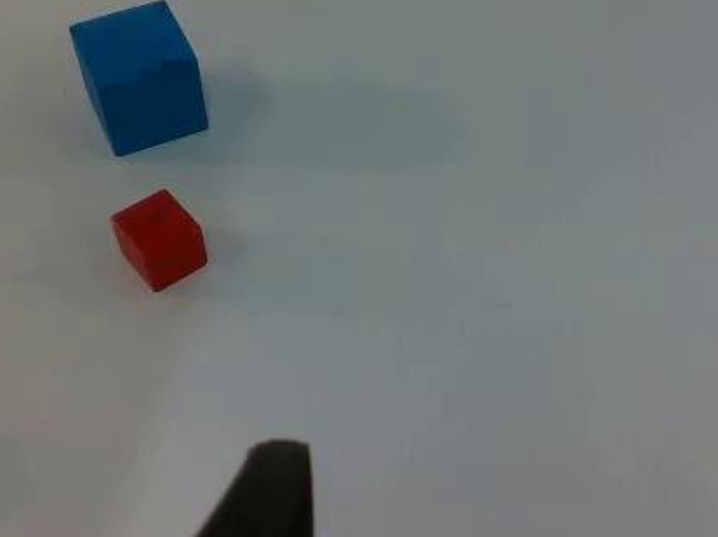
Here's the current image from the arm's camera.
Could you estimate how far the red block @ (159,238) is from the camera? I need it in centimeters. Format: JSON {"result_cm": 46.0}
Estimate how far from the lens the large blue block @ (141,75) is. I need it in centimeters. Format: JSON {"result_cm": 49.5}
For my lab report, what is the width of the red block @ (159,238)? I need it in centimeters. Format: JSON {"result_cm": 3.6}
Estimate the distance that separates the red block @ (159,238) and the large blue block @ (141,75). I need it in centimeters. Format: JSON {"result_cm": 8.4}
